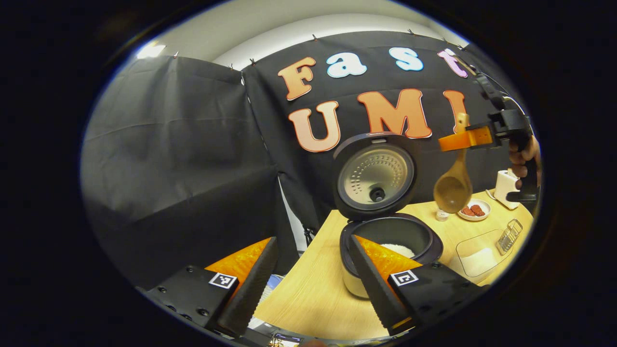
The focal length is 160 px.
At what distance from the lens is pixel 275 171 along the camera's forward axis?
1036 millimetres

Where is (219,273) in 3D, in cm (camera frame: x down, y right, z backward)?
(6.5, -5.3, -6.2)

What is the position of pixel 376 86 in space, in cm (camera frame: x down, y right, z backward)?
(-52.7, 35.2, -60.9)

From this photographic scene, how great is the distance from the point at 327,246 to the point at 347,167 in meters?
0.365

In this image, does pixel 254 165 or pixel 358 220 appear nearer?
pixel 358 220

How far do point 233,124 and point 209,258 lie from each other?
0.825 meters

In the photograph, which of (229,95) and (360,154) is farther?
(229,95)

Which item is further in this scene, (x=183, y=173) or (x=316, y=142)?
(x=316, y=142)

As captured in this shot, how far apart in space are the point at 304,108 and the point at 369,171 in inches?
26.42

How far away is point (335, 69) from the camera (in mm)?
673

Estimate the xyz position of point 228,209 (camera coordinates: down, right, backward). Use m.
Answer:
(0.185, -0.388, -0.658)

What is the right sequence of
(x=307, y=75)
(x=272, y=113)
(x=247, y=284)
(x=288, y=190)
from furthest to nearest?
(x=288, y=190)
(x=272, y=113)
(x=307, y=75)
(x=247, y=284)

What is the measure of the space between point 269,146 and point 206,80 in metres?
0.701

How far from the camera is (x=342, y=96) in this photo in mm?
707

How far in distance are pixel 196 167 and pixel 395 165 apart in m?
0.736

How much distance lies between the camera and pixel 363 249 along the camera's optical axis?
107 millimetres

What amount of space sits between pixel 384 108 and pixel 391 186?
521mm

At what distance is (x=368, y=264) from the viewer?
85 millimetres

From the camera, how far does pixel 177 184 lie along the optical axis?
44.9cm

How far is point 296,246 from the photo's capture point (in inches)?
44.81

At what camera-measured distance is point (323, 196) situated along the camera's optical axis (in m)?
1.003

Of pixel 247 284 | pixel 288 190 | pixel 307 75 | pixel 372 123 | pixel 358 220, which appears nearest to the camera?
pixel 247 284

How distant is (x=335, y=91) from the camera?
28.13 inches
